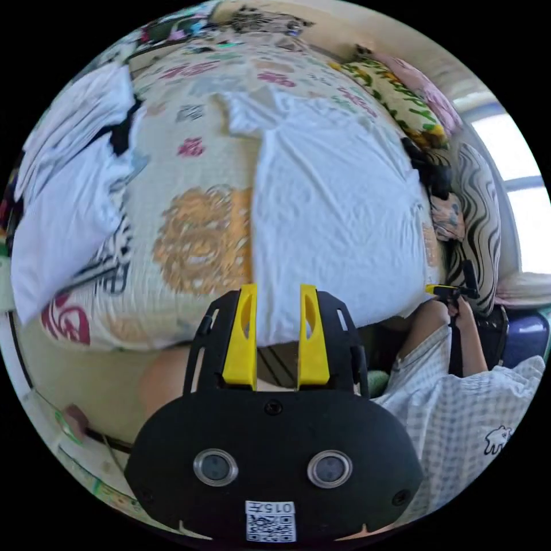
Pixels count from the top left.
[request] Taking the point at (228, 236) as the closer one, how much farther is the point at (309, 210)?
A. 0.027 m
B. 0.045 m
[reply] B.
[request] Need to know if the point at (177, 156) is further from the camera than the point at (379, 240).
A. Yes
B. No
[reply] B.
[request] Is distance camera to the point at (286, 242) smaller than 0.12 m?
A. Yes
B. No
[reply] B.
